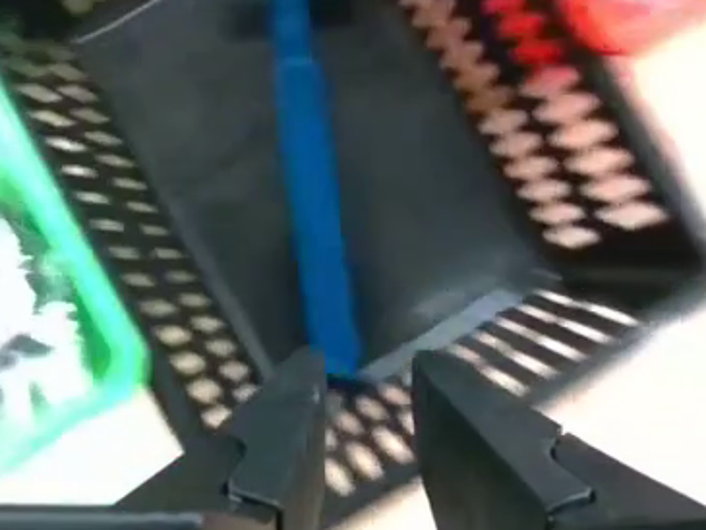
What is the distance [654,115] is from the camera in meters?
0.183

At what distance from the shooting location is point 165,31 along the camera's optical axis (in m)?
0.172

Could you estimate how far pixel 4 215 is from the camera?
0.475 feet

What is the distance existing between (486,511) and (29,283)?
0.361 ft

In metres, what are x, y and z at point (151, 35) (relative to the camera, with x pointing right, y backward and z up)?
(-0.056, -0.172, 0.064)

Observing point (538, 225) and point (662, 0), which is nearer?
point (662, 0)

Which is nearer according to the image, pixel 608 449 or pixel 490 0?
pixel 490 0

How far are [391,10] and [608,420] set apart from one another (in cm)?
12.9

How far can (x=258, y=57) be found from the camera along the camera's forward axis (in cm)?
17.4

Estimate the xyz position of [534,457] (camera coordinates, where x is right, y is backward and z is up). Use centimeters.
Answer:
(2.0, -6.9, -2.1)

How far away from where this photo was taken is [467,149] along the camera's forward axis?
0.582ft

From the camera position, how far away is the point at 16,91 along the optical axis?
0.122 meters

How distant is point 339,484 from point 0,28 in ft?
0.400

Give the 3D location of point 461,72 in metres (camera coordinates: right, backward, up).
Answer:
(0.028, -0.169, 0.051)

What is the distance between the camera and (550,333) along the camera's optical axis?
0.473 ft

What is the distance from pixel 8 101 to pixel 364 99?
92mm

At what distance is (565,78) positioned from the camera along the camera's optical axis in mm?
137

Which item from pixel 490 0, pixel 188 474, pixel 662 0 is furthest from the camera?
pixel 490 0

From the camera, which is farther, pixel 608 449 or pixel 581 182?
pixel 608 449

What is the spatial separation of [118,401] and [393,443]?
57 mm

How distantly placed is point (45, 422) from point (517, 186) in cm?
12.7

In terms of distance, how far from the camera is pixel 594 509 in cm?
5.8

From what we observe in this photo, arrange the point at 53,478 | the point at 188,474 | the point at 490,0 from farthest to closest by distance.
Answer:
the point at 53,478 → the point at 490,0 → the point at 188,474
